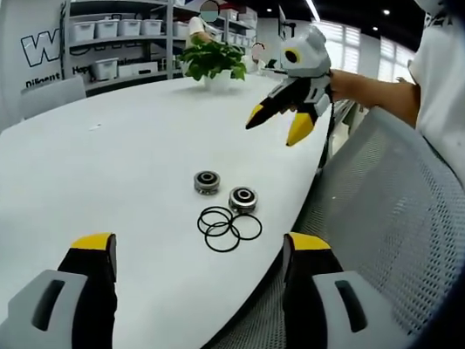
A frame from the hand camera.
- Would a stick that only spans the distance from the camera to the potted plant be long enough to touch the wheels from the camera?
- Yes
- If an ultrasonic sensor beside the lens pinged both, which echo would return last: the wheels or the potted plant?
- The potted plant
